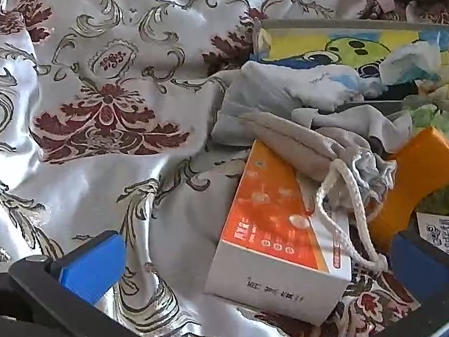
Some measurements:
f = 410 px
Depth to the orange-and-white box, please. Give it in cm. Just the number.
21.2
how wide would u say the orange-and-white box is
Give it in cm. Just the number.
7.2
